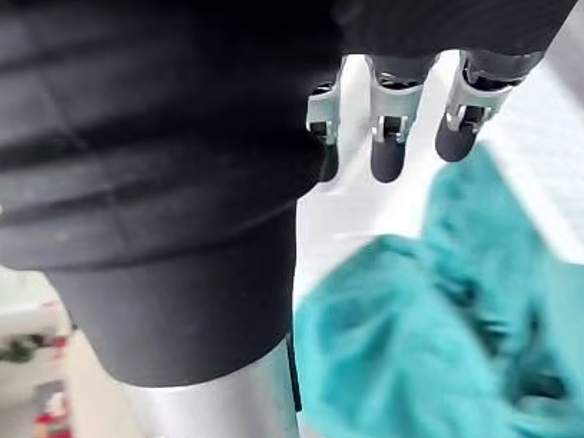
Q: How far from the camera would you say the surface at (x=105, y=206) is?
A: 5.3cm.
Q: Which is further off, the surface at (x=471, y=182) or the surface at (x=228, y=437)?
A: The surface at (x=471, y=182).
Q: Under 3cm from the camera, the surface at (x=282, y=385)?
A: No.
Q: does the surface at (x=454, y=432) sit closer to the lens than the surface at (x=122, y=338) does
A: No.
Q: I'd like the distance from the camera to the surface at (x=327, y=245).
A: 42.6cm.
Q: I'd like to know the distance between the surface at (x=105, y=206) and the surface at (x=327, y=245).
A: 37.9cm.
